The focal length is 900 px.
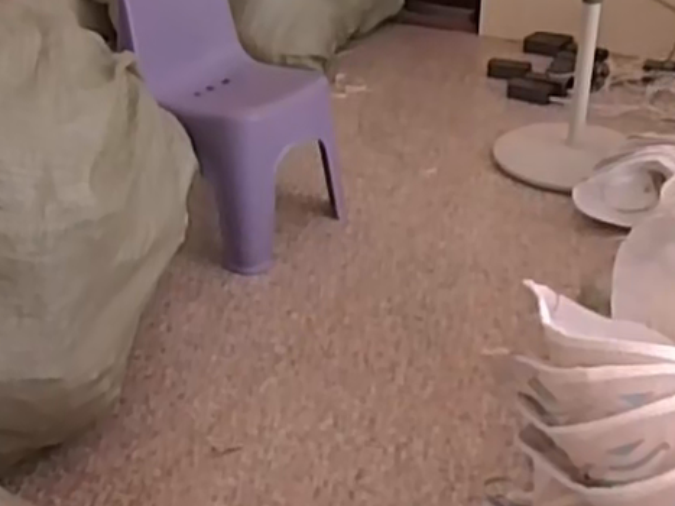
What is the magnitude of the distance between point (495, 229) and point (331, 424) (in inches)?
25.71

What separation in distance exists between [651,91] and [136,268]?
62.85 inches

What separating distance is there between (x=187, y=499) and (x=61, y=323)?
295 millimetres

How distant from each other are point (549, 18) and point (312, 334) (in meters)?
1.55

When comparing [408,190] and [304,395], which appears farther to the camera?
[408,190]

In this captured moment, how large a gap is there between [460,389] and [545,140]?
79.2 cm

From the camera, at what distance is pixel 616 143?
75.00 inches

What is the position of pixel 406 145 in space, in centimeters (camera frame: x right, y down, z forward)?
(16.3, -25.6, 212.1)

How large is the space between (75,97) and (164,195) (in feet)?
0.87

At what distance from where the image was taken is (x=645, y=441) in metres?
0.68

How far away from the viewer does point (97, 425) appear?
132.1 centimetres

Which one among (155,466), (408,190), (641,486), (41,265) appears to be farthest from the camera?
(408,190)

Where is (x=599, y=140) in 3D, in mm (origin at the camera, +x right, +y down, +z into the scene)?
(565, -245, 1967)

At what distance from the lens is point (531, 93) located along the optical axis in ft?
7.71

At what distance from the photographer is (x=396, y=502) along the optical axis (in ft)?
4.06

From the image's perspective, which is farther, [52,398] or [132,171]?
[132,171]

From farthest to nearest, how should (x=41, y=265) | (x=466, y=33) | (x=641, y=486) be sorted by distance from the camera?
(x=466, y=33), (x=41, y=265), (x=641, y=486)

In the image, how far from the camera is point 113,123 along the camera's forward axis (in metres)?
1.26

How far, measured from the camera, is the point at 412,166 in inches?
79.37

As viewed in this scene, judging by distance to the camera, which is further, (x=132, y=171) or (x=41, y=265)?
(x=132, y=171)

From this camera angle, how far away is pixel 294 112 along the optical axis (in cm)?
165.7

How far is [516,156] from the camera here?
2.02 metres

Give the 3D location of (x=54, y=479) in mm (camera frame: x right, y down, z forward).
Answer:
(-389, 308, 1235)
